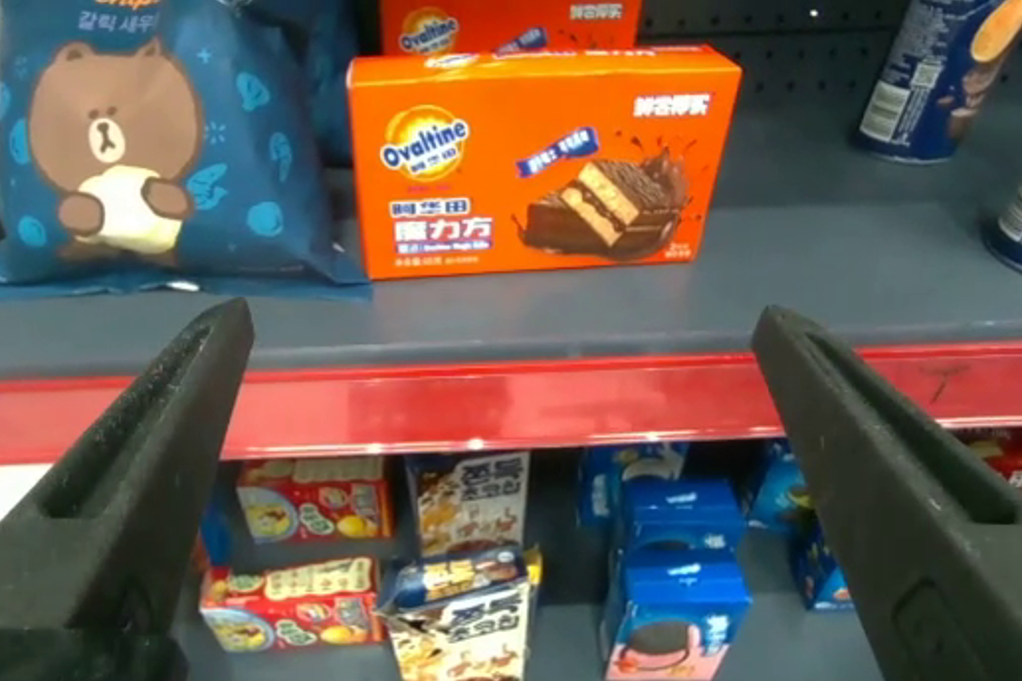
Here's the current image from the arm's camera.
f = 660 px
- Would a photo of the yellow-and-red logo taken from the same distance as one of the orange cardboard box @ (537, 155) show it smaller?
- yes
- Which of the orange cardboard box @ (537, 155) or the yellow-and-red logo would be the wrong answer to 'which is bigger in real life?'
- the yellow-and-red logo
